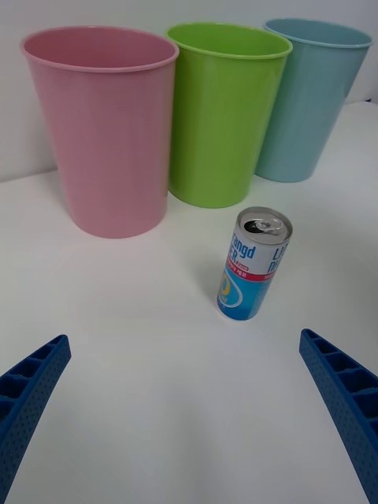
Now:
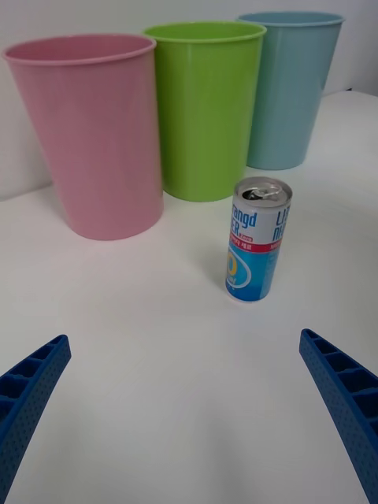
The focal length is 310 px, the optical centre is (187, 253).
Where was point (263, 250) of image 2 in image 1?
[257, 279]
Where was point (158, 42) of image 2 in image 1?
[181, 48]
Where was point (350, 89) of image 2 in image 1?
[369, 100]
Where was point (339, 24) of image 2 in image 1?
[367, 47]
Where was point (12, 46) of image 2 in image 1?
[32, 37]
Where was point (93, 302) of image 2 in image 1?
[88, 302]
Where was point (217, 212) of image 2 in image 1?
[219, 221]
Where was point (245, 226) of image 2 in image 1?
[243, 256]
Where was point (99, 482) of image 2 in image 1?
[78, 482]
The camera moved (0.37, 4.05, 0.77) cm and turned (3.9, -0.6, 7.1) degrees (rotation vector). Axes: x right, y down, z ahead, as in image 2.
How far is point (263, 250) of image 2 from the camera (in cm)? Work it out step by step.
In image 1: (257, 279)
Lens distortion: small
Corrected for the turn = (257, 279) rotated by (-3.9, 0.6, -7.1) degrees = (265, 291)
Shift in y = 291 − 250 = 41 px
Pixels from centre = 291 − 253 = 38 px
Depth = (focal length × move down − pixels from centre × move ahead) ÷ shift = (310 × 4.05 − 38 × 0.77) ÷ 41 = (1255.5 − 29.26) ÷ 41 = 1226.24 ÷ 41 = 29.9 cm
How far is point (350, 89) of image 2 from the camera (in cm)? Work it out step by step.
In image 1: (369, 100)
Lens distortion: small
Corrected for the turn = (369, 100) rotated by (-3.9, 0.6, -7.1) degrees = (349, 104)
Shift in y = 104 − 89 = 15 px
Pixels from centre = 104 − 253 = -149 px
Depth = (focal length × move down − pixels from centre × move ahead) ÷ shift = (310 × 4.05 − (-149) × 0.77) ÷ 15 = (1255.5 − (-114.73)) ÷ 15 = 1370.23 ÷ 15 = 91.3 cm
